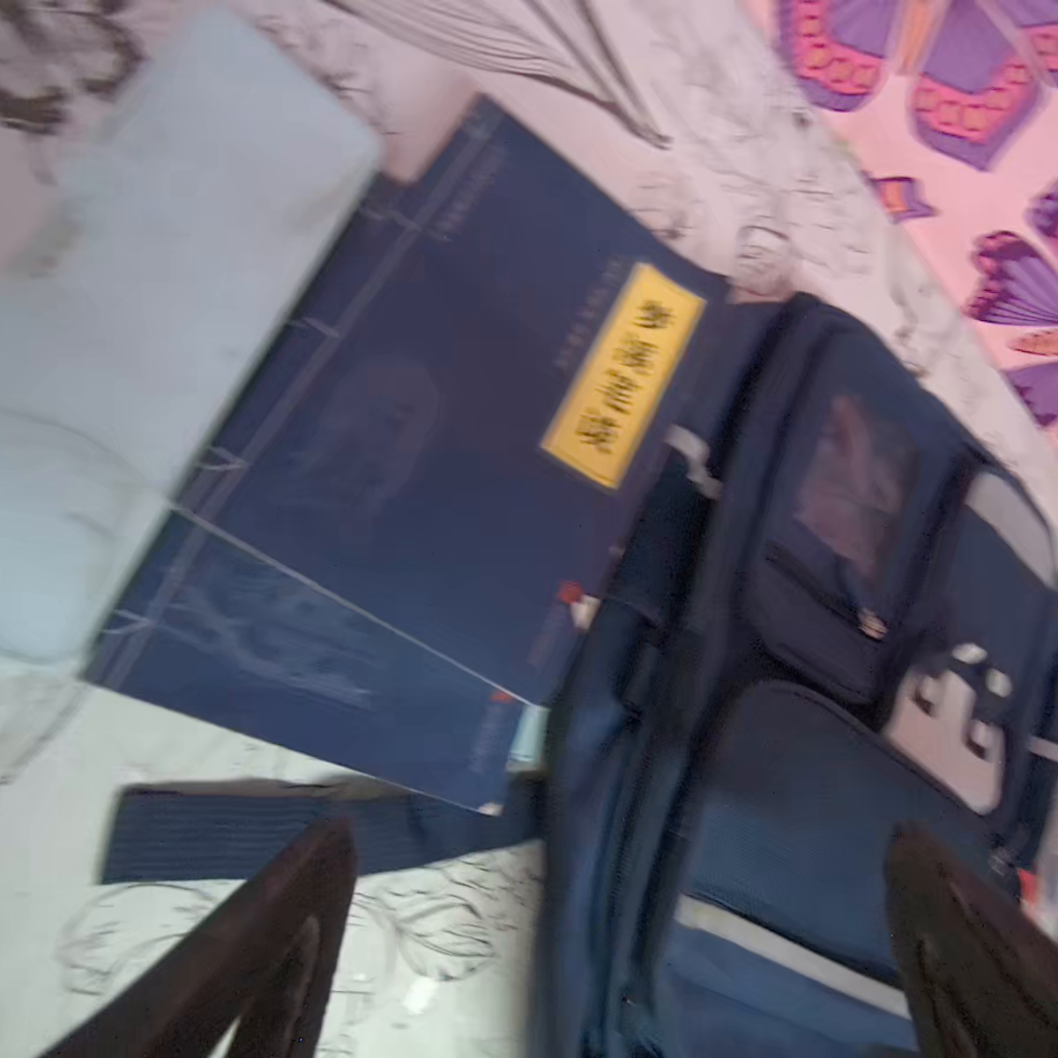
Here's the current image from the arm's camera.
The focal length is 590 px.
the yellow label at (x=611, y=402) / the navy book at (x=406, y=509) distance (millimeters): 88
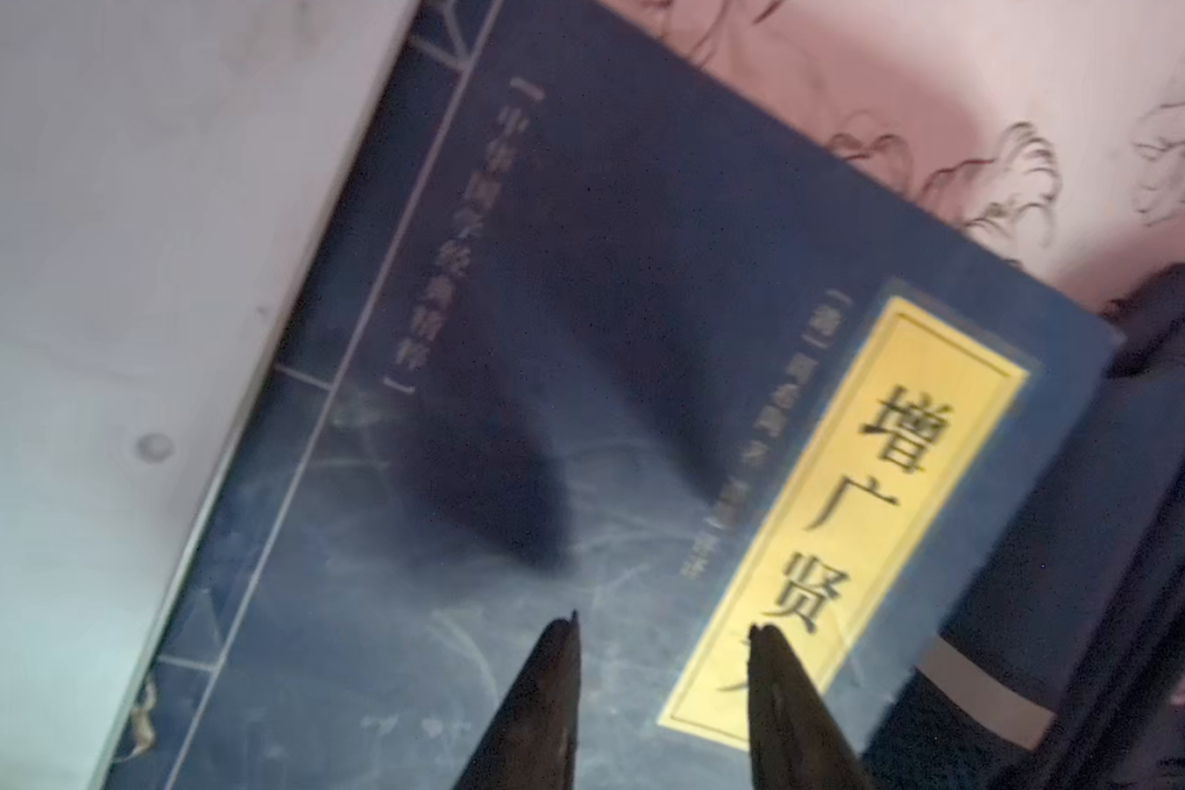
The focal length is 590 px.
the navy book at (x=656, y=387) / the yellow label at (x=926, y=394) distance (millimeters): 50
